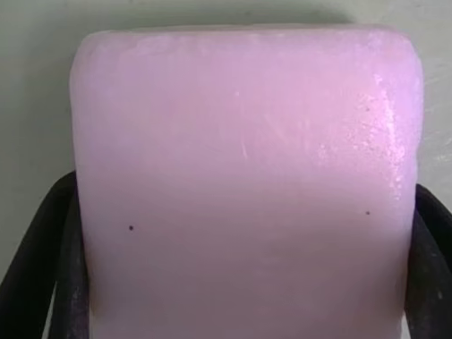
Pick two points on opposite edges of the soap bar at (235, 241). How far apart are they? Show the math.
True size: about 6.4 cm
Opposite edges: (84, 243), (409, 239)
Apparent size = sqrt((409 - 84)^2 + (243 - 239)^2) = 325 px
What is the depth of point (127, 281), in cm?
11.3
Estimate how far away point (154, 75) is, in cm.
10.1
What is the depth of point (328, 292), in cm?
11.3
